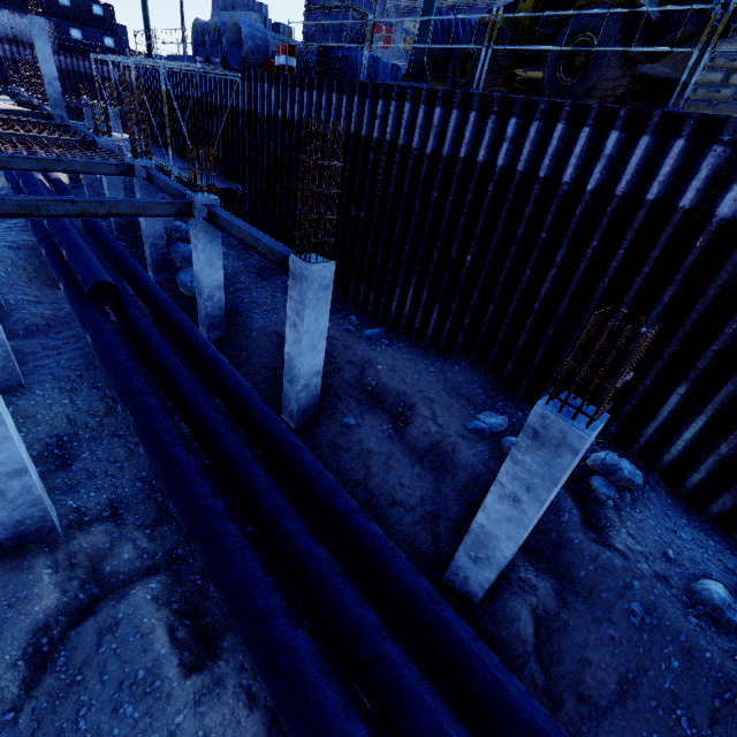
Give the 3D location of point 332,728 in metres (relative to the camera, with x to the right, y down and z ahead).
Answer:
(-0.36, 3.60, 3.68)

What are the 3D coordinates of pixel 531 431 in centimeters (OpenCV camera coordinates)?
(185, 71, 418)

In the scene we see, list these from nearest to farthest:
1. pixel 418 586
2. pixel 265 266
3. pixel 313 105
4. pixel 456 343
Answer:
pixel 418 586 → pixel 456 343 → pixel 313 105 → pixel 265 266

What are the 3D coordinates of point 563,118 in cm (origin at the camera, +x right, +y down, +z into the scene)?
(365, -468, 689)

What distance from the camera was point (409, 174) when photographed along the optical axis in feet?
31.8

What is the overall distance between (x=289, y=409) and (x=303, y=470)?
251 centimetres

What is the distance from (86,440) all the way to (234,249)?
10.9 metres

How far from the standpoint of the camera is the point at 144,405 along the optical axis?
22.7ft

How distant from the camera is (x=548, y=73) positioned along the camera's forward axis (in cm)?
885

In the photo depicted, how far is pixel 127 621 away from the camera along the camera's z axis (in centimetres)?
529

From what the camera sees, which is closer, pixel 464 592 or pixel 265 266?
pixel 464 592

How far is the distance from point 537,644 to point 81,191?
29.5 meters

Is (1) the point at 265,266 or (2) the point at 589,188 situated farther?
(1) the point at 265,266

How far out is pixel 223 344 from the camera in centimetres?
1155

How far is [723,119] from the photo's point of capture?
18.0 feet

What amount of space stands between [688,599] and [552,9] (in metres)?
13.4

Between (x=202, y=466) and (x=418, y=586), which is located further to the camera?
(x=202, y=466)

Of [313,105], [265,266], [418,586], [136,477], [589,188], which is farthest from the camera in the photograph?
[265,266]

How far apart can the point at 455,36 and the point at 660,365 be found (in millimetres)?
13450

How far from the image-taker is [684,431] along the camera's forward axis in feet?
22.4

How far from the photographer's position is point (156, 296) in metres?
10.5

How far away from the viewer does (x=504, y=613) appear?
5.43 metres

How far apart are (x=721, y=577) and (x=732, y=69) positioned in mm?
8278
